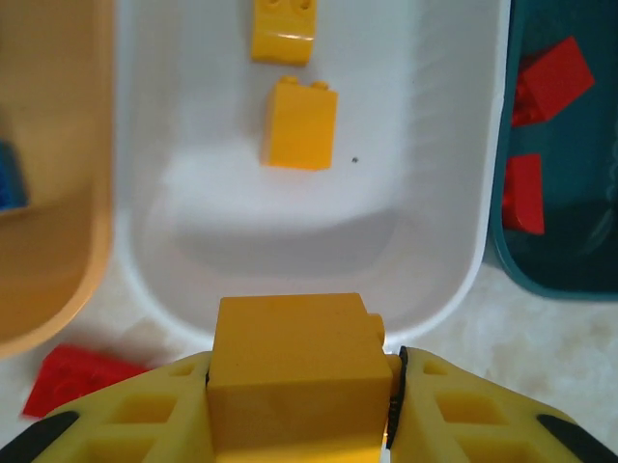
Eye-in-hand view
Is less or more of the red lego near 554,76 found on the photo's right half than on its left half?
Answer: more
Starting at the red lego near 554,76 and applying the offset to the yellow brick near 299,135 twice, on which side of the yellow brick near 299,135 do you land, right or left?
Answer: left
